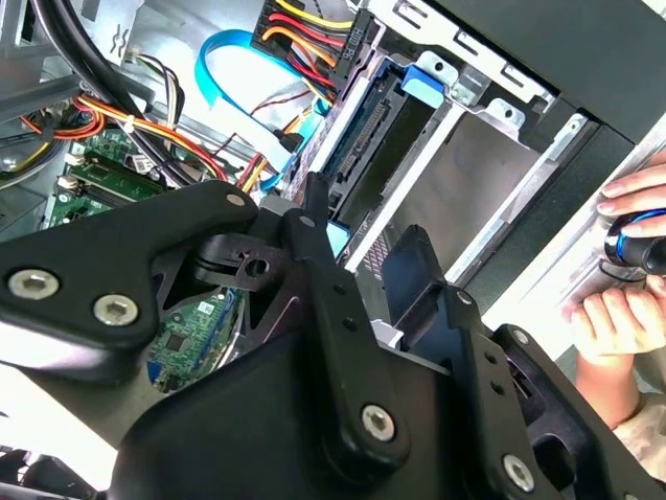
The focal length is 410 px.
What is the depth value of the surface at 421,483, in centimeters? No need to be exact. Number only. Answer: 7
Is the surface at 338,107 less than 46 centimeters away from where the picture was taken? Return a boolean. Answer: true
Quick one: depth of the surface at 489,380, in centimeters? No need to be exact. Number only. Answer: 9
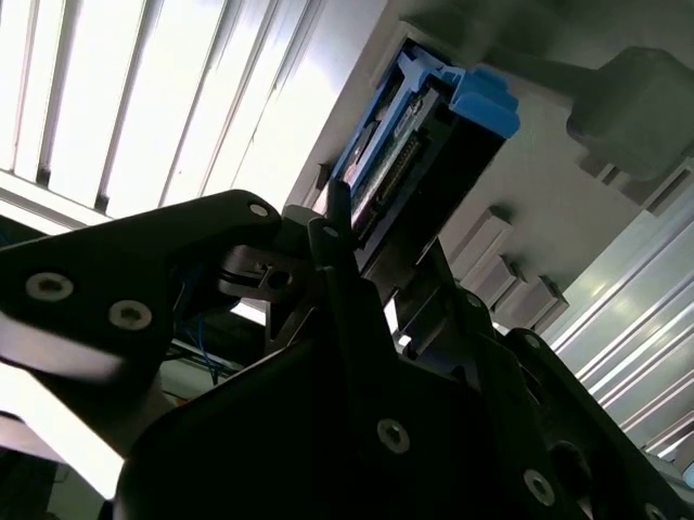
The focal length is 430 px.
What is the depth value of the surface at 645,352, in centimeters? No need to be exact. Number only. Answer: 34
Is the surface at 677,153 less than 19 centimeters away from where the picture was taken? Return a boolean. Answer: true
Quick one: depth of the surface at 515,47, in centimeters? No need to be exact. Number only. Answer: 23
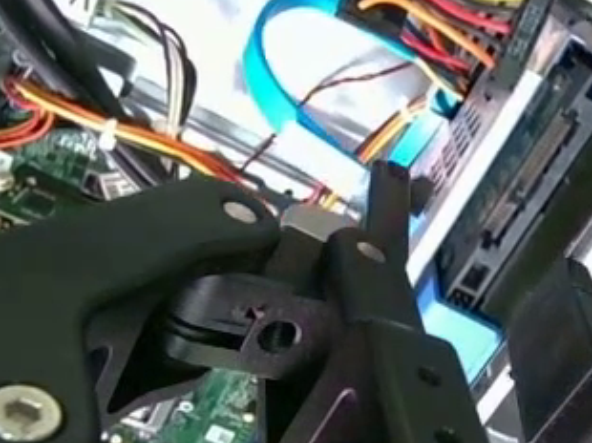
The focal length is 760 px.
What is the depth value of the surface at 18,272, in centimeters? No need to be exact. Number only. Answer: 8
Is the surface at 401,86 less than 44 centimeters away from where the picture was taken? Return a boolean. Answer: true
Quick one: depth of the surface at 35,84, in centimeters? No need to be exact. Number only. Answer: 25
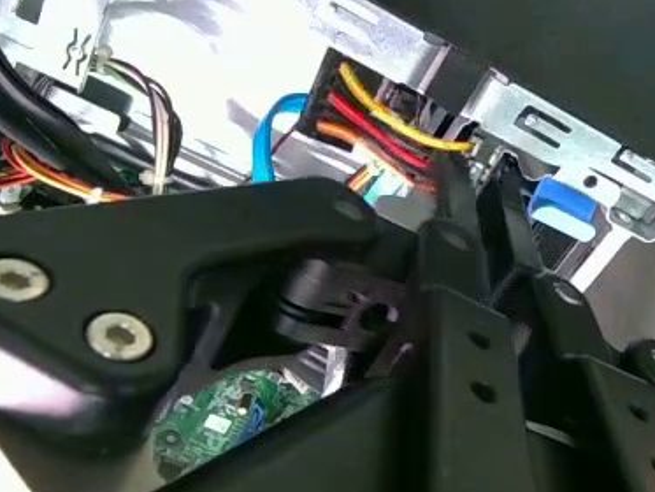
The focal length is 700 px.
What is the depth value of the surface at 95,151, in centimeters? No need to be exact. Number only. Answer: 25
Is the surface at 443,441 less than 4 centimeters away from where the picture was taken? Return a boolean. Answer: false
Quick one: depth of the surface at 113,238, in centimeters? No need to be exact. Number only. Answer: 9
